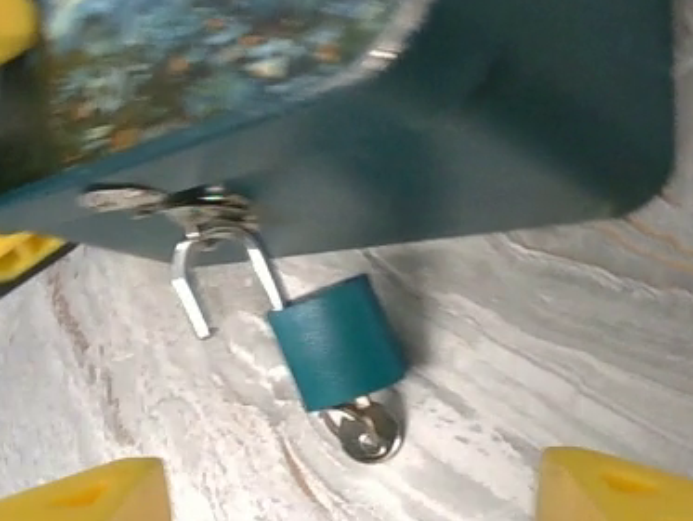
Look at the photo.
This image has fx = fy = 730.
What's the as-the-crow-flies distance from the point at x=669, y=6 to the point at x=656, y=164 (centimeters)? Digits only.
3.4
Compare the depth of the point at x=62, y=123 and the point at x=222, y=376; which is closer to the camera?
point at x=62, y=123
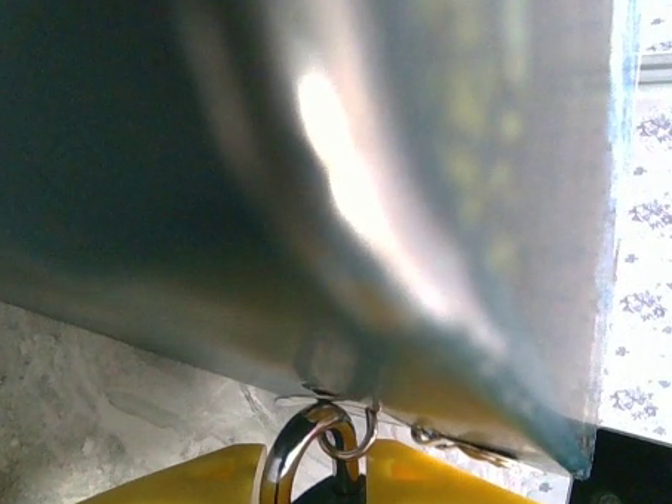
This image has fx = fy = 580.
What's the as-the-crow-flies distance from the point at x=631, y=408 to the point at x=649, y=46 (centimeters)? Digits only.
43.2
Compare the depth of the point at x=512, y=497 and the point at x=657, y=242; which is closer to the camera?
point at x=512, y=497
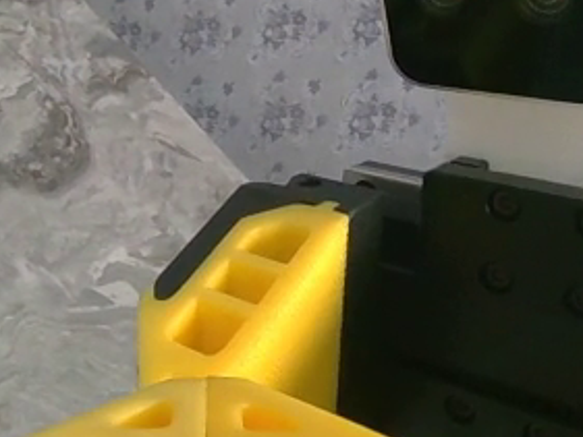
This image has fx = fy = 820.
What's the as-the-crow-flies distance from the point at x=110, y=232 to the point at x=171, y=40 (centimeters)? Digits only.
26.4
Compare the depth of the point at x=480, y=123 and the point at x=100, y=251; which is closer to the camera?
point at x=480, y=123
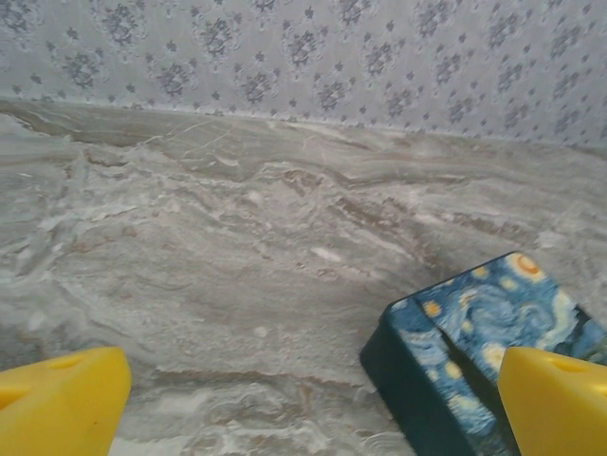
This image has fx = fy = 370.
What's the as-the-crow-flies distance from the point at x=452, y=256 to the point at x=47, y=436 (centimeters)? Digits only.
42.4
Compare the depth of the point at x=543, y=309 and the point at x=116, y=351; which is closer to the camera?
point at x=116, y=351
